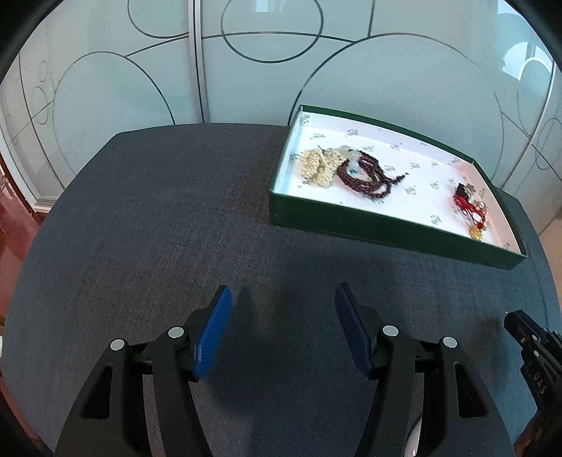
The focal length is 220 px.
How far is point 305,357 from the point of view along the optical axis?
0.12m

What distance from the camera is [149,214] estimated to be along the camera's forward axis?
0.18 m

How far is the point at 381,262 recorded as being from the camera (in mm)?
163

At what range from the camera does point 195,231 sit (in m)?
0.17

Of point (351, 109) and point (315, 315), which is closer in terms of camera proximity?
point (315, 315)

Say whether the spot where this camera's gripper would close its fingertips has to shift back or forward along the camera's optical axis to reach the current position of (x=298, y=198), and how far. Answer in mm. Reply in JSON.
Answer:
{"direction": "forward", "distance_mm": 21}

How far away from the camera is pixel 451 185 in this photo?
0.25 m

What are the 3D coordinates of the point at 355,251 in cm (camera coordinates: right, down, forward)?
(5.9, 1.3, 16.9)

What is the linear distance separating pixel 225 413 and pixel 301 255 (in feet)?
0.41

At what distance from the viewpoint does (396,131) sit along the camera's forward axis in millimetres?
273

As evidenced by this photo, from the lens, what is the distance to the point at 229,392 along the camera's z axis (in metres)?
0.10

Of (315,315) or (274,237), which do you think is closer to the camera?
(315,315)

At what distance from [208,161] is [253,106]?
15.8cm

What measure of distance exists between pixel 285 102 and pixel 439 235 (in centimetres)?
29.8

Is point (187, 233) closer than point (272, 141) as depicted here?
Yes

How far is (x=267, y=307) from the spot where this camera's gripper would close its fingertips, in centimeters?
1.8

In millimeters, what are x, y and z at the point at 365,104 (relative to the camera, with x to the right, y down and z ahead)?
(136, -214, 287)

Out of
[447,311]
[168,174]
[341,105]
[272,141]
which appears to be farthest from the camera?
[341,105]

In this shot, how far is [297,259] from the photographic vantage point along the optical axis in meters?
0.16

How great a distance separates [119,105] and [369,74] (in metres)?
0.48

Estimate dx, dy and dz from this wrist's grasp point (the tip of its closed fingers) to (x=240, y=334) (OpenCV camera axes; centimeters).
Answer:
(-2.7, 2.8, -0.6)

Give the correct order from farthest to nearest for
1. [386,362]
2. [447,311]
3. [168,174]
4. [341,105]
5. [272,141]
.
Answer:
1. [341,105]
2. [272,141]
3. [168,174]
4. [447,311]
5. [386,362]

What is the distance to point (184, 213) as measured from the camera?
0.599ft

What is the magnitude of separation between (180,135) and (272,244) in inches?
9.69

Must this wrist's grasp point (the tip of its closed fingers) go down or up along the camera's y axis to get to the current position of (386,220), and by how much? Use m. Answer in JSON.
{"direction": "up", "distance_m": 0.046}

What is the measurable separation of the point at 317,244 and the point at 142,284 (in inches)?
5.67

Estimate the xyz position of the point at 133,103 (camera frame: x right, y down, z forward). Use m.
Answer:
(-0.303, -0.267, 0.296)
